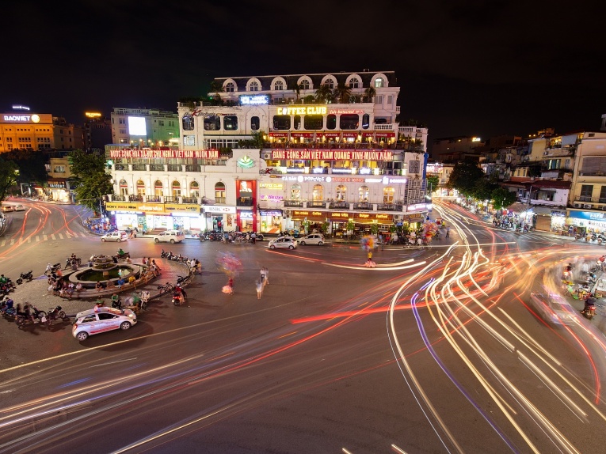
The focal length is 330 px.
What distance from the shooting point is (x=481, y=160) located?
80.0 metres

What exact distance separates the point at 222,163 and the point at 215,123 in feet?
27.1

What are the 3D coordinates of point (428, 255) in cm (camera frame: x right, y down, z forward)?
(1275, 294, 3355)

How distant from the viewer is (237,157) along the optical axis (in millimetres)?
40979

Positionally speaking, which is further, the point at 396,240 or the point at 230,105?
the point at 230,105

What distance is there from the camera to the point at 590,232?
1636 inches

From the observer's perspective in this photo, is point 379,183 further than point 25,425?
Yes

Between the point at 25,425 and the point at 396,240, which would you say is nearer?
the point at 25,425

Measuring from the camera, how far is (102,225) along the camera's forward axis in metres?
43.8

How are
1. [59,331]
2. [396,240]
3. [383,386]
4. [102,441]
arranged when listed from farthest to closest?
[396,240], [59,331], [383,386], [102,441]

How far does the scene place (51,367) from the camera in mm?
13870

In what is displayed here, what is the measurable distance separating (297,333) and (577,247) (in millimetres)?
37098

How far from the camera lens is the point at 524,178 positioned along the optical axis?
54.3 m

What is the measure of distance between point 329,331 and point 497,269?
64.6ft

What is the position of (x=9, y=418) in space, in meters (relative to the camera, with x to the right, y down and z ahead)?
(-9.82, 6.43, 10.93)

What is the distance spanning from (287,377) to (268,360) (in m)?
1.50

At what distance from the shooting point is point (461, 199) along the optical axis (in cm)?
8018

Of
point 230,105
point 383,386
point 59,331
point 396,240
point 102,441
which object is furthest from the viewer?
point 230,105

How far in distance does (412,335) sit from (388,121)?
34386 mm

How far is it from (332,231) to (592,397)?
100 feet

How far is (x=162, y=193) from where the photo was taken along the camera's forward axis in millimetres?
42697

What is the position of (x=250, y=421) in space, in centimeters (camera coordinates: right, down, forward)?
(-172, 641, 1077)

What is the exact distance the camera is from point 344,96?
43.0 meters
